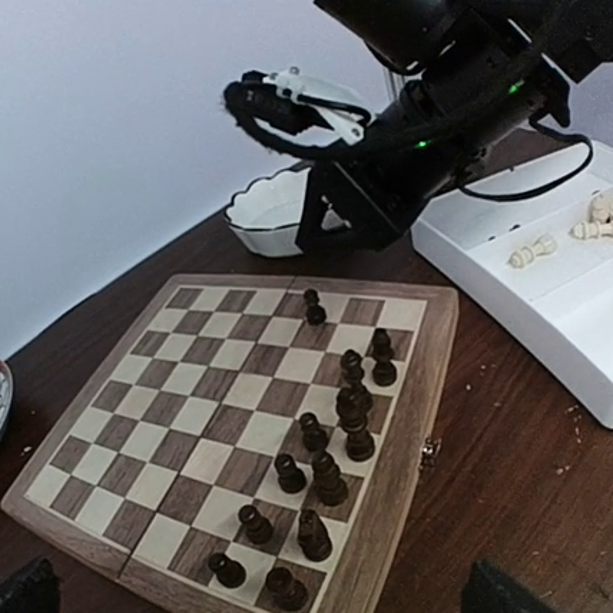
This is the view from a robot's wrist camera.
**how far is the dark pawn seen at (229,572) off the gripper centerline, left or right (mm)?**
Around 16 millimeters left.

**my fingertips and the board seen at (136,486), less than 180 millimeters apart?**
No

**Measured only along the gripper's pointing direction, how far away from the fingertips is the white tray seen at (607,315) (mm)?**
231 millimeters or so.

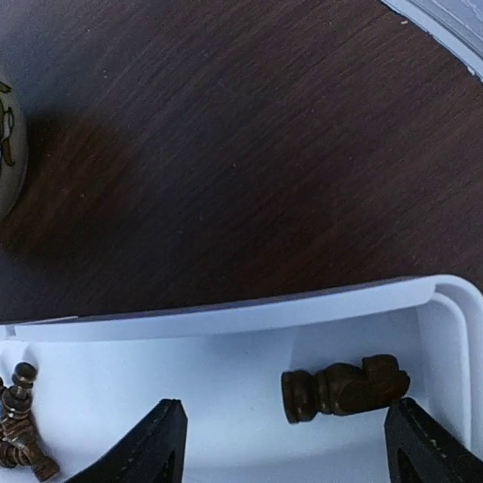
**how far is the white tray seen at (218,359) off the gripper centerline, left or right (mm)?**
Around 23 millimeters left.

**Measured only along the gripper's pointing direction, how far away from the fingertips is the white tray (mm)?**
24 millimeters or so.

